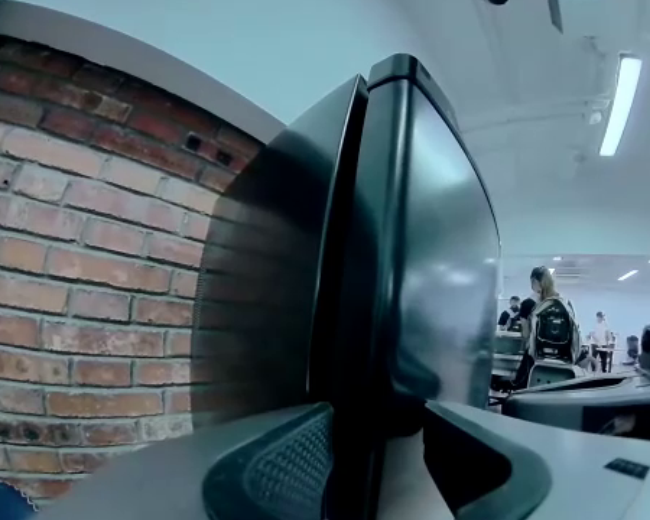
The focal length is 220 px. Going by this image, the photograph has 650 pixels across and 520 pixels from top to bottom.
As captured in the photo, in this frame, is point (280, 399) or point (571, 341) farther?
point (571, 341)

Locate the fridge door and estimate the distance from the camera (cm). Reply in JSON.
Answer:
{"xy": [431, 240], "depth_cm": 10.2}

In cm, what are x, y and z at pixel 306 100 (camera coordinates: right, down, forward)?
(-5.9, -39.2, 50.0)

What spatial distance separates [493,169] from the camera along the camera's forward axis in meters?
2.267

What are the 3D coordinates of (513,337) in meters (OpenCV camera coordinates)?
(1.615, 0.638, 1.369)

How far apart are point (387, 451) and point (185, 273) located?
47.6cm

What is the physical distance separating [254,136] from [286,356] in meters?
0.533

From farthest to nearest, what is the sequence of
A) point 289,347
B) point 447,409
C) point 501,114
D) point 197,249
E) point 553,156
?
point 553,156, point 501,114, point 197,249, point 289,347, point 447,409

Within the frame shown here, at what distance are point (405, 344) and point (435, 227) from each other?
0.062 meters

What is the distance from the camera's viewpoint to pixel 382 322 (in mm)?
83

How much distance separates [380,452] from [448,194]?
139 millimetres

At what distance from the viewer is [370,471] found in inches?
2.61

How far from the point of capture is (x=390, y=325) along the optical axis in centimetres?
8.3

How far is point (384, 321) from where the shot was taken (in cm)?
8.3

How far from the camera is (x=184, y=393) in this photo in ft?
1.255

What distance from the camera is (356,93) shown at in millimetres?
126

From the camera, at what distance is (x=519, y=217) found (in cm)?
234.1

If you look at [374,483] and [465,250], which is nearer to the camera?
[374,483]
